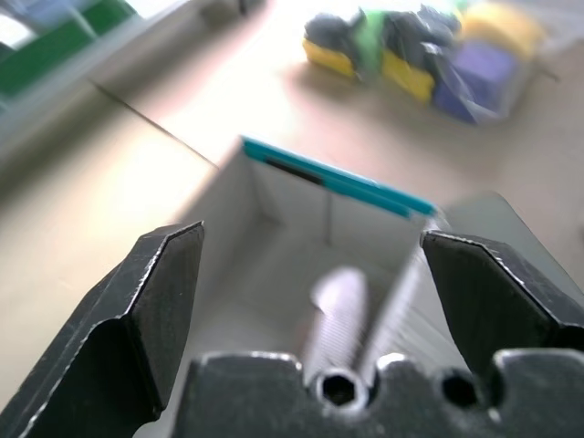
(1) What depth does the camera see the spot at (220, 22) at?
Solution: 47.3 centimeters
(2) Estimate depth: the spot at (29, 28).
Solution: 33.5 centimeters
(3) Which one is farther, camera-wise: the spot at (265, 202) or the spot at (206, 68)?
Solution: the spot at (206, 68)
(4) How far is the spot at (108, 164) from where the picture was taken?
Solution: 35.7 centimeters
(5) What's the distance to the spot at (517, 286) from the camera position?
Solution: 6.5 centimeters
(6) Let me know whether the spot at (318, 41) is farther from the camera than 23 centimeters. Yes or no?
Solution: yes
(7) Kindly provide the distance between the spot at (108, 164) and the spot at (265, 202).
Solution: 18.0 centimeters
